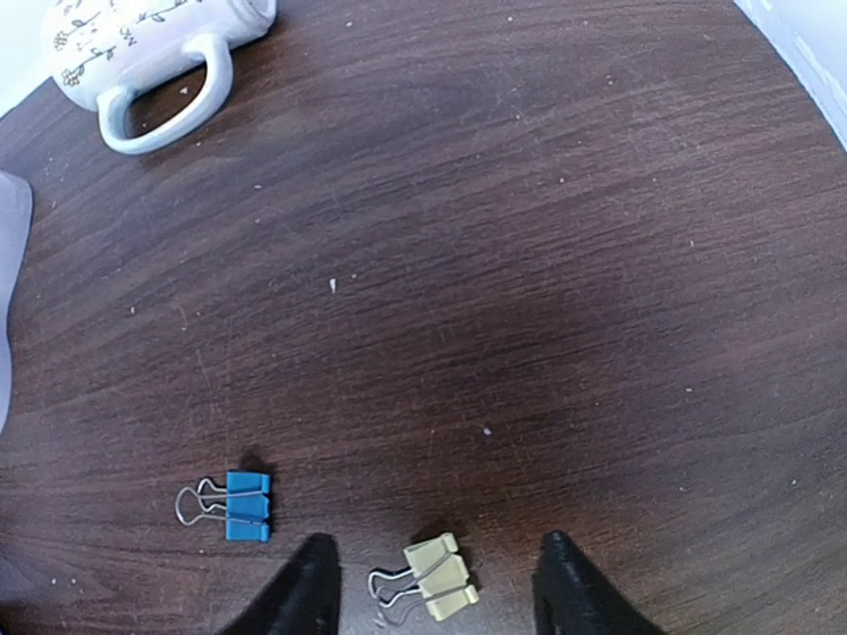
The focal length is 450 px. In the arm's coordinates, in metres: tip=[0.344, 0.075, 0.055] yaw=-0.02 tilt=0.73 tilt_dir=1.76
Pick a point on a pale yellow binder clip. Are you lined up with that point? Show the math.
Pale yellow binder clip: at (437, 569)
Where the gripper would land if it went straight down: (463, 522)
Gap right in the image ~ -0.009 m
Gap up in the image ~ -0.015 m
Image right, in the arm's axes = (cos(yaw), sin(yaw)) = (cos(-0.02), sin(-0.02)) = (1.000, -0.020)
Image up, in the arm's axes = (-sin(yaw), cos(yaw)) = (0.020, 1.000)
Move = gap right * image right + gap up * image up = -0.009 * (1.000, -0.020) + (-0.015) * (0.020, 1.000) = (-0.009, -0.015) m
New position = tip + move = (0.344, 0.075) + (-0.009, -0.015) = (0.335, 0.060) m
Length of the move = sqrt((-0.009)**2 + (-0.015)**2) = 0.017 m
Lined up (within 0.02 m)? 0.017 < 0.02, so yes
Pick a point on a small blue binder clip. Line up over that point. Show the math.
Small blue binder clip: at (245, 508)
Where the gripper would land if it went straight down: (463, 522)
Gap right in the image ~ -0.078 m
Gap up in the image ~ 0.000 m
Image right, in the arm's axes = (cos(yaw), sin(yaw)) = (cos(-0.02), sin(-0.02)) = (1.000, -0.020)
Image up, in the arm's axes = (-sin(yaw), cos(yaw)) = (0.020, 1.000)
Move = gap right * image right + gap up * image up = -0.078 * (1.000, -0.020) + 0.000 * (0.020, 1.000) = (-0.078, 0.002) m
New position = tip + move = (0.344, 0.075) + (-0.078, 0.002) = (0.266, 0.077) m
Length of the move = sqrt((-0.078)**2 + 0.002**2) = 0.078 m
Already lined up (within 0.02 m)? 0.078 >= 0.02, so no
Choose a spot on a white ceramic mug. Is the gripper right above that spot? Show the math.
White ceramic mug: at (110, 49)
Where the gripper would land if it went straight down: (463, 522)
Gap right in the image ~ -0.163 m
Gap up in the image ~ 0.205 m
Image right, in the arm's axes = (cos(yaw), sin(yaw)) = (cos(-0.02), sin(-0.02)) = (1.000, -0.020)
Image up, in the arm's axes = (-sin(yaw), cos(yaw)) = (0.020, 1.000)
Move = gap right * image right + gap up * image up = -0.163 * (1.000, -0.020) + 0.205 * (0.020, 1.000) = (-0.159, 0.208) m
New position = tip + move = (0.344, 0.075) + (-0.159, 0.208) = (0.185, 0.283) m
Length of the move = sqrt((-0.159)**2 + 0.208**2) = 0.262 m
Lined up (within 0.02 m)? 0.262 >= 0.02, so no
